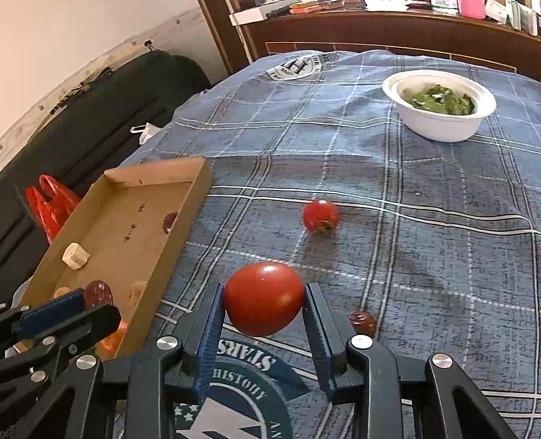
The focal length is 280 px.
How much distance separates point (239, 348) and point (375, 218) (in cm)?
16.0

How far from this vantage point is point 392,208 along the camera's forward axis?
0.242 meters

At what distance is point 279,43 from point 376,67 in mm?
679

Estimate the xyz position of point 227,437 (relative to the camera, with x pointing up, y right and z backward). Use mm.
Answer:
(-153, -29, -148)

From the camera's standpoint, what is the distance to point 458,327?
155mm

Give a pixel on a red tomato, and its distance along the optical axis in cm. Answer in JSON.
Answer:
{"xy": [264, 299], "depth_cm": 10.5}

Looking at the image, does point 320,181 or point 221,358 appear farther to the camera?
point 320,181

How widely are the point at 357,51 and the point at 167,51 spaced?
1.074m

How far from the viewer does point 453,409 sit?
0.047 meters

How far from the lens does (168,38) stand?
1237mm

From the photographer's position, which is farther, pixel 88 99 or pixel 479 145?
pixel 88 99

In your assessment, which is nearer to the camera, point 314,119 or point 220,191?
point 220,191

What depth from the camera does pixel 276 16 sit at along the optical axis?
0.840 m

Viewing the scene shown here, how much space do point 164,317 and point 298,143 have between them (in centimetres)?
26.0

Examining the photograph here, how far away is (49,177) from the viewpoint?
826 mm

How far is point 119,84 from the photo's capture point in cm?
101.8

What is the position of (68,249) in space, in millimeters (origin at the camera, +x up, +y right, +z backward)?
(-40, -265, -292)

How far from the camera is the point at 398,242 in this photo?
216 mm
